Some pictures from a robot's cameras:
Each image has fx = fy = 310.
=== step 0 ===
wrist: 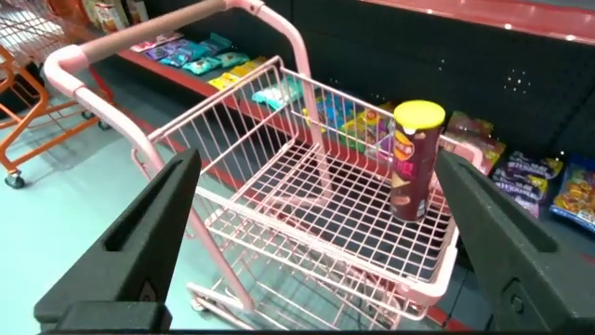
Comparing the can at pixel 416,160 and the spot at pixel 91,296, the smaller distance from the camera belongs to the spot at pixel 91,296.
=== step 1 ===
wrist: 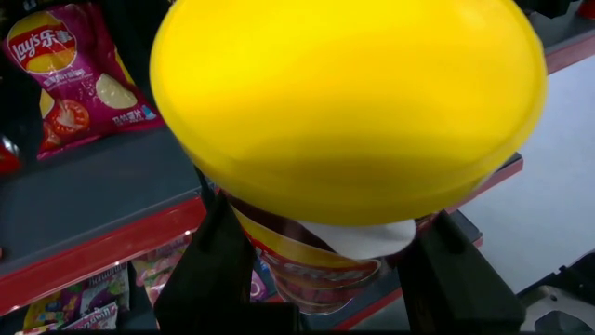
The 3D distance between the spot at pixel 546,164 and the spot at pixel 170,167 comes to 194.5 cm.
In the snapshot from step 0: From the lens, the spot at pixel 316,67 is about 107.6 cm away.
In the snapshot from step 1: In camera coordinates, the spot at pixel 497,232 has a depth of 138.5 cm.
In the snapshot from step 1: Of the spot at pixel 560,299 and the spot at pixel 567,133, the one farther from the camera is the spot at pixel 567,133.
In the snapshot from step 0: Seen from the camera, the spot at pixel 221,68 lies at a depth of 116.8 cm.
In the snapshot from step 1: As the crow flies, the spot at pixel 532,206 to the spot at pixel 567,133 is 63.0 cm.
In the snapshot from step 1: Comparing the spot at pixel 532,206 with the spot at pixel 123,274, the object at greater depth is the spot at pixel 532,206.
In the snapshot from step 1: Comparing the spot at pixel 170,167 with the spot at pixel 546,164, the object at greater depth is the spot at pixel 546,164.
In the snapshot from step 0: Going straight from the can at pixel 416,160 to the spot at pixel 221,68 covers 93.9 cm.
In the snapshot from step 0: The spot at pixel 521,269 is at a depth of 7.5 cm.
